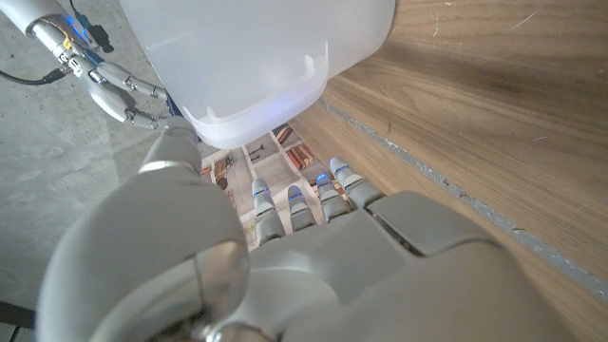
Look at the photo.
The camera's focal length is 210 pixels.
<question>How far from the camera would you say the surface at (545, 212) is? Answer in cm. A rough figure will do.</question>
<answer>About 20cm.</answer>
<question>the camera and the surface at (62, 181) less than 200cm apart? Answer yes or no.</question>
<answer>Yes.</answer>
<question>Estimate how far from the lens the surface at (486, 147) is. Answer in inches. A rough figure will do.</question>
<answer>About 9in.</answer>
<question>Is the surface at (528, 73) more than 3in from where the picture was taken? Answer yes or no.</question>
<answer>Yes.</answer>
